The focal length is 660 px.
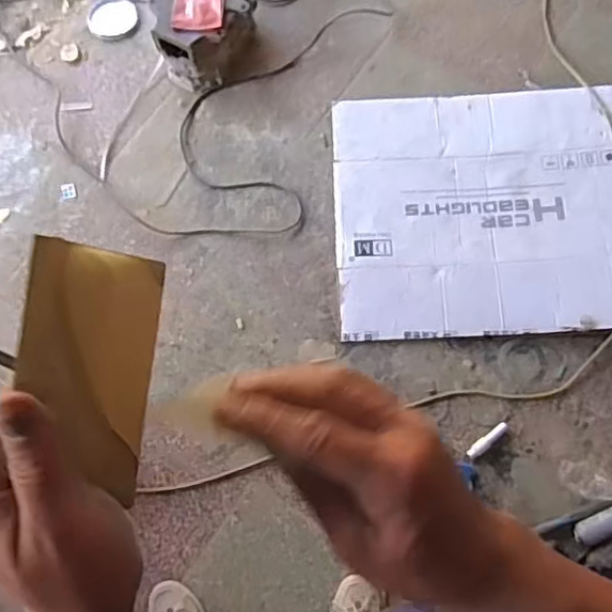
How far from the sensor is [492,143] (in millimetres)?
1742

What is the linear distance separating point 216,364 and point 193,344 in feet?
0.251

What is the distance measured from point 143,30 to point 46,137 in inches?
16.39

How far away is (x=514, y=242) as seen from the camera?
5.369 feet

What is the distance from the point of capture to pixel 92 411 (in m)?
0.325

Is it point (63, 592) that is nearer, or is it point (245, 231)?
point (63, 592)

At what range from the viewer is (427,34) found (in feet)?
6.111

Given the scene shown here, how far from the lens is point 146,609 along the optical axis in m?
1.397

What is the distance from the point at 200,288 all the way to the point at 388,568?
1.350 m

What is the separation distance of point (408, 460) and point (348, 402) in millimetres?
42

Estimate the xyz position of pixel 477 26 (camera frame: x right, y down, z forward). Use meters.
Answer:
(0.488, -0.793, 1.888)

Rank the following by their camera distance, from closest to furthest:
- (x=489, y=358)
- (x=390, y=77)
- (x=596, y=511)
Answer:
(x=596, y=511) < (x=489, y=358) < (x=390, y=77)

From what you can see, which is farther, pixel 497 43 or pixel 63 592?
pixel 497 43

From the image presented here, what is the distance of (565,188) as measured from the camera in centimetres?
167.6

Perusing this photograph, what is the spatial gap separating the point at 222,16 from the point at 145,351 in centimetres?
153.1

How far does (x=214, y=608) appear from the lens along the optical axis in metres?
1.420

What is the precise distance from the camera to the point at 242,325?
160.8cm

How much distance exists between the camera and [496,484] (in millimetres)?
1481

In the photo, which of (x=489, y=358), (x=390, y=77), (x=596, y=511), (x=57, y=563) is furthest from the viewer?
(x=390, y=77)

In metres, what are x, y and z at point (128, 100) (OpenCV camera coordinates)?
(-0.489, -0.565, 1.833)

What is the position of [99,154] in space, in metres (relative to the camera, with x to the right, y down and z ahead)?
(-0.557, -0.409, 1.793)

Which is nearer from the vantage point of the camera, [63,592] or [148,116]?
[63,592]

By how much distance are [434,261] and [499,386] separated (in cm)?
34.5
